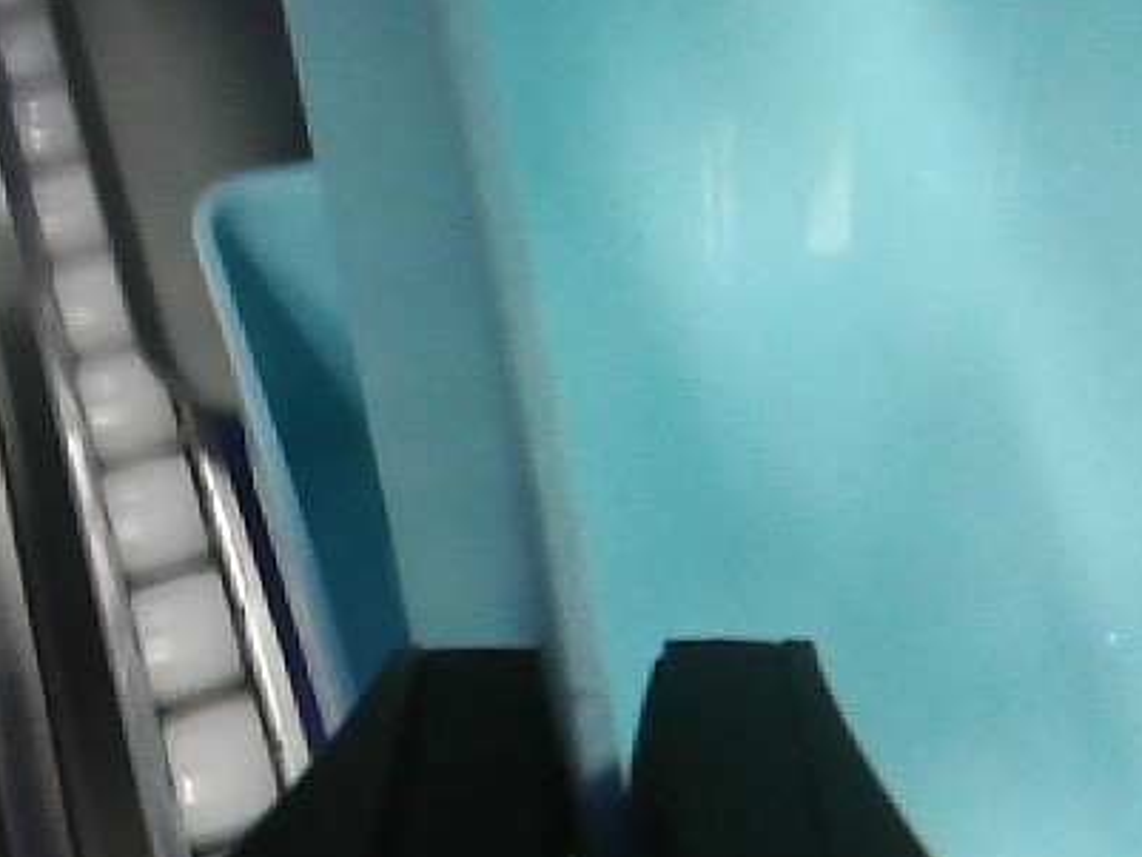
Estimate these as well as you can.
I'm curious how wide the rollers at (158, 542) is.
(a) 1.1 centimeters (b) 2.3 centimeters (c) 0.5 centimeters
(b)
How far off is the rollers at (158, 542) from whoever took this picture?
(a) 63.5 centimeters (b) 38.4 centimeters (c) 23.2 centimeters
(b)
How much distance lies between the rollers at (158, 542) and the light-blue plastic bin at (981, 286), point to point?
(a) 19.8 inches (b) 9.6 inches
(b)
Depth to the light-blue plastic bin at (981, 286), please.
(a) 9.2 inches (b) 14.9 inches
(a)
